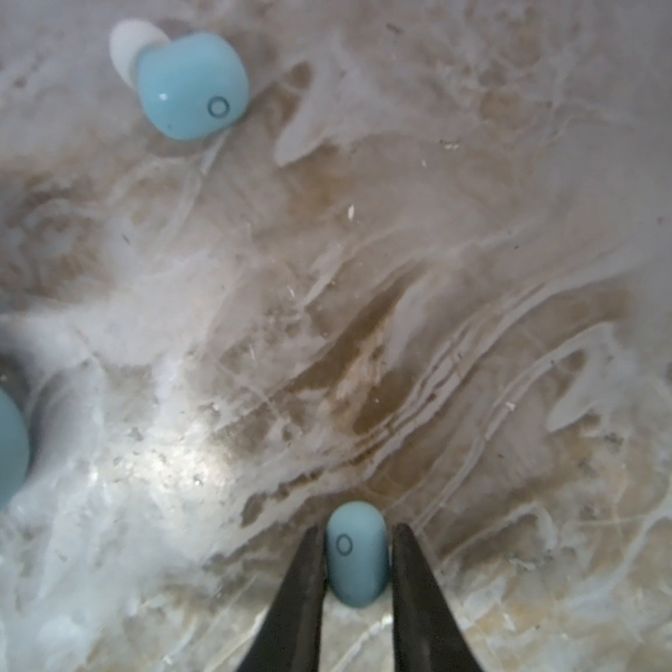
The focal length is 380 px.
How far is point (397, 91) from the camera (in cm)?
8.7
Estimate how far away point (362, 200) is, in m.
0.090
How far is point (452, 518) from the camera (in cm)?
10.3
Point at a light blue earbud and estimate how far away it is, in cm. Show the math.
Position in the image: (185, 75)
Opposite edges: (139, 97), (225, 41)
Size in pixels = sqrt((225 - 139)^2 + (97 - 41)^2) = 103 px
Real size: about 1.9 cm
Distance from the camera = focal length * real size / size in pixels = 380 * 1.9 / 103 = 7.0 cm
